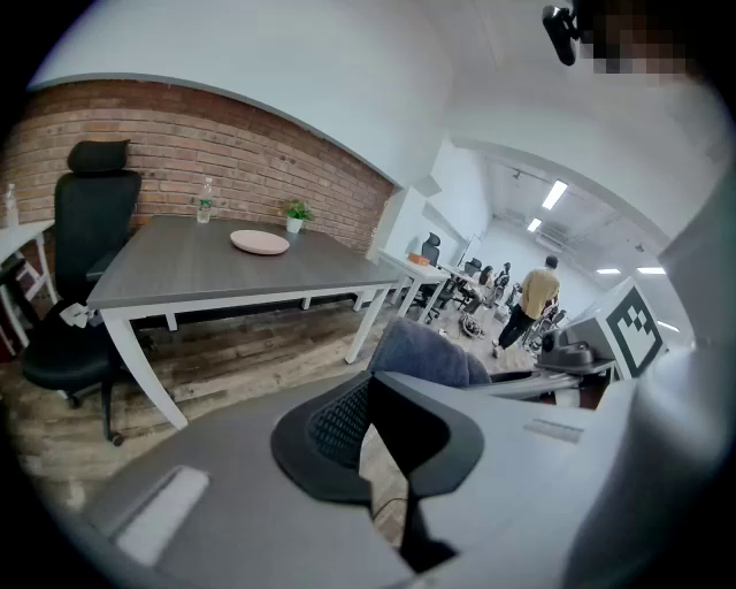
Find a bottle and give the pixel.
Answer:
(205, 206)

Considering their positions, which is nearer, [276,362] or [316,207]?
[276,362]

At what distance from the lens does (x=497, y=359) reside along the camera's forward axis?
240.0cm

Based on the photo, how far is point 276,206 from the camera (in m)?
1.01

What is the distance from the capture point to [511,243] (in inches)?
186.41

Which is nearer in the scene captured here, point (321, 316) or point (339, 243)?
point (339, 243)

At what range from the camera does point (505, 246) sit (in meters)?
4.86

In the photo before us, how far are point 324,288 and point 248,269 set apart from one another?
0.869 feet

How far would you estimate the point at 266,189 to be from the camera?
902 millimetres

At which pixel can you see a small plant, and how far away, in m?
(297, 215), 1.017 m

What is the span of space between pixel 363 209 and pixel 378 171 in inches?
14.73

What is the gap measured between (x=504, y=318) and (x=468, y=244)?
2.32 m

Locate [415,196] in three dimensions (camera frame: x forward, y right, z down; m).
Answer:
(1.691, 0.498, -1.010)

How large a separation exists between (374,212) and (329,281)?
4.292ft

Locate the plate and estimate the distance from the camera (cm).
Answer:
(259, 243), 68.7 cm

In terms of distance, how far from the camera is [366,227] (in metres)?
1.72

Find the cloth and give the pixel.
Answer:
[428, 351]

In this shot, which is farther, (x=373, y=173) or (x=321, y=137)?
(x=373, y=173)

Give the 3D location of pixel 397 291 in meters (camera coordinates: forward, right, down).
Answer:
(2.464, 0.405, 0.014)

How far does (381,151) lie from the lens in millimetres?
1148

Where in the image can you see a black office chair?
[81,300]

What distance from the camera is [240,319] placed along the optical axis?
3.806 ft
